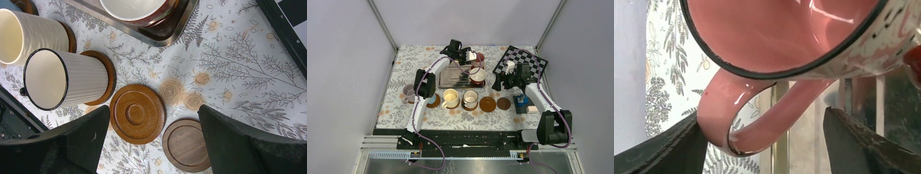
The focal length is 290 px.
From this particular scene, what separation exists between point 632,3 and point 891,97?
274 mm

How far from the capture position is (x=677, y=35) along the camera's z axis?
0.29 metres

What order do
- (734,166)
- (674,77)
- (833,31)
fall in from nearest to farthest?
(833,31) → (734,166) → (674,77)

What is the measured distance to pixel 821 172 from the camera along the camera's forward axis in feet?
0.70

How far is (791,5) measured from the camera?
0.17 meters

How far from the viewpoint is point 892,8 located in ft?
0.28

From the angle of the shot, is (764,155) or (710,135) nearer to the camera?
(710,135)

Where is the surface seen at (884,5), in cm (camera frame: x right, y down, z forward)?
(3.2, -2.2, 8.0)

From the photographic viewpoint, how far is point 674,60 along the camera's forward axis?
0.29 meters

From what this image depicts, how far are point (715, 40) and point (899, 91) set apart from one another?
122 mm

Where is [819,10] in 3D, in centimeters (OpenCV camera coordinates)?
(3.1, -4.6, 17.3)

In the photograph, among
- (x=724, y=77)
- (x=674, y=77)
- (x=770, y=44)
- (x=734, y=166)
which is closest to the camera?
(x=724, y=77)

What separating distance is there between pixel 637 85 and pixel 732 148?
23.2 cm

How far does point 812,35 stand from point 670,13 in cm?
18.1

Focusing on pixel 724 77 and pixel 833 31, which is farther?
pixel 833 31

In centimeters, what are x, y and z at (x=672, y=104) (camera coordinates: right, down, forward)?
(-9.5, 1.7, 29.8)

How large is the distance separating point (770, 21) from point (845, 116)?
6.4 cm

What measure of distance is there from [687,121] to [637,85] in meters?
0.23

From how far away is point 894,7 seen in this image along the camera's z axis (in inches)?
3.33

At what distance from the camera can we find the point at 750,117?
245mm

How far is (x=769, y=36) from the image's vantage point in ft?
0.49

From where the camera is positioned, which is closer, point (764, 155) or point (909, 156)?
point (909, 156)

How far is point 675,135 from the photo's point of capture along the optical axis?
103mm
